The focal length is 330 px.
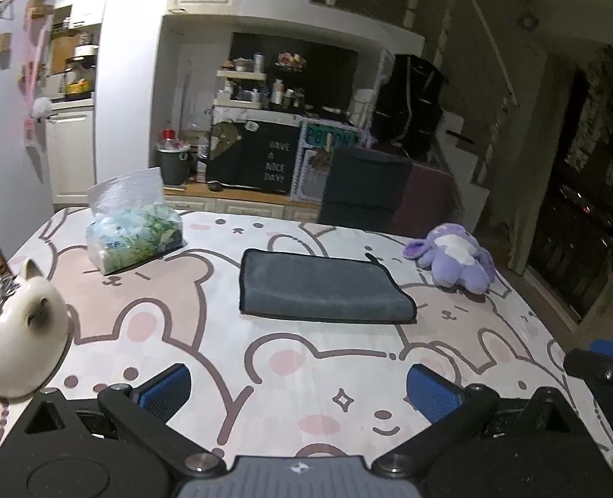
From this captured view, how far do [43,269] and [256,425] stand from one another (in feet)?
1.60

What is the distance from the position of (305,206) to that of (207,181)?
2.422ft

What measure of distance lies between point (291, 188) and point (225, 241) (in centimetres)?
170.7

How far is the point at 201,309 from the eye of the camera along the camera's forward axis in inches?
18.76

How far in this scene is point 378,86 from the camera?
6.381 feet

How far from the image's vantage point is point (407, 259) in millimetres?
759

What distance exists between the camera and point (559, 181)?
2.37m

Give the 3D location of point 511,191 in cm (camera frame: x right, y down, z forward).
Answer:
(211.2, -65.8, 289.7)

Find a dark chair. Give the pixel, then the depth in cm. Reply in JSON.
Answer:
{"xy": [363, 189], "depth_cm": 143.0}

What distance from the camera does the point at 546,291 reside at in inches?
94.33

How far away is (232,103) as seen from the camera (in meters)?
2.04

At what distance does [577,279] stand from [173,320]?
309.4 cm

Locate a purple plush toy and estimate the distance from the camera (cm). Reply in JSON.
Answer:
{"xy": [457, 256], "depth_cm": 68.5}

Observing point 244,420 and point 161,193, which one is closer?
point 244,420

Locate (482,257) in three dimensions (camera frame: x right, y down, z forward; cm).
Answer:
(44.1, 0.9, 74.2)

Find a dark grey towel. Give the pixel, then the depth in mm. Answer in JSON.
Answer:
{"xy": [322, 288], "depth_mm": 562}

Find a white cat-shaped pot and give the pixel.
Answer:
(16, 332)

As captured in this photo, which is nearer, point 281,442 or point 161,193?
point 281,442

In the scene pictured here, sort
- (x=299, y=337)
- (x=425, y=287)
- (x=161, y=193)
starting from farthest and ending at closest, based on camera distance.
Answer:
(x=425, y=287)
(x=161, y=193)
(x=299, y=337)

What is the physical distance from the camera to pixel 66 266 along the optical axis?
491mm

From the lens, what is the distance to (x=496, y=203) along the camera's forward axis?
297.7cm
